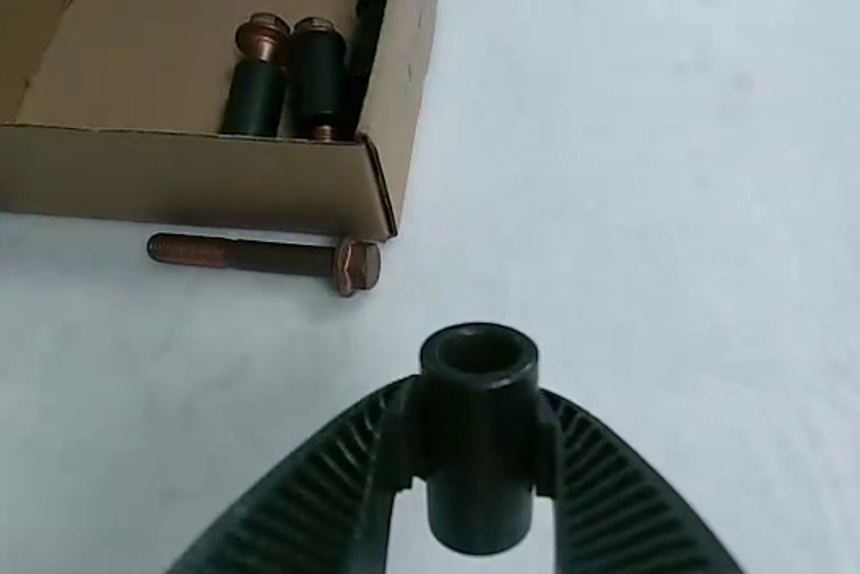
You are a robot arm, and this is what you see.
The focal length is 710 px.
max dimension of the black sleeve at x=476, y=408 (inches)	1.7
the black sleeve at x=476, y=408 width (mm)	24
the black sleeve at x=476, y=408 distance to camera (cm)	11.8
